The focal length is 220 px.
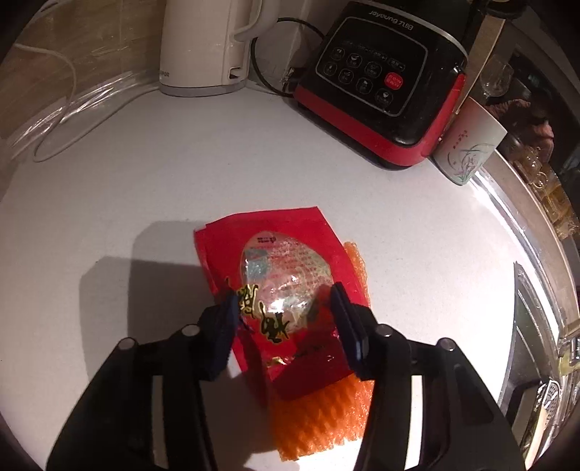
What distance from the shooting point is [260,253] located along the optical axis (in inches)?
4.76

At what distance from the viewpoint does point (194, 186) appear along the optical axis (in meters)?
0.163

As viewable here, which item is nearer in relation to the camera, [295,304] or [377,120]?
[295,304]

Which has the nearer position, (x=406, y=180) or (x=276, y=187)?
(x=276, y=187)

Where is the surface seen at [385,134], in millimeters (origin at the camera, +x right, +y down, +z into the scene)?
(108, -110, 207)

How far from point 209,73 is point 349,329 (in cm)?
32.1

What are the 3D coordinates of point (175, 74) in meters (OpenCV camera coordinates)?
(-0.152, -0.223, 0.221)

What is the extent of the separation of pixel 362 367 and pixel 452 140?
35.4 centimetres

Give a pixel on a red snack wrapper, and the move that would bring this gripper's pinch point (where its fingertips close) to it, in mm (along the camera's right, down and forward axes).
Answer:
[276, 275], offset (-5, -15, -16)

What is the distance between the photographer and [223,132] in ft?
0.693

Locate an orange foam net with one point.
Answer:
(318, 423)

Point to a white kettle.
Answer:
[202,43]

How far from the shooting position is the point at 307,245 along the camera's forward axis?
131 millimetres

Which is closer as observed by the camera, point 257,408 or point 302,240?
point 257,408

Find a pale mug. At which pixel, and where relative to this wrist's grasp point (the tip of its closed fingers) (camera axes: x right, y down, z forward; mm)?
(467,145), offset (271, -171, 99)

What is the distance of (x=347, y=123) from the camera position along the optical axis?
8.98 inches

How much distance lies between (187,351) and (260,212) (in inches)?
3.92

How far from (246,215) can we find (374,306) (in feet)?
0.347

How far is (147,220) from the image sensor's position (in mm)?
138

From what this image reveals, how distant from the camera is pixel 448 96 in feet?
0.526

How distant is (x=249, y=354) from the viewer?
10.3 centimetres
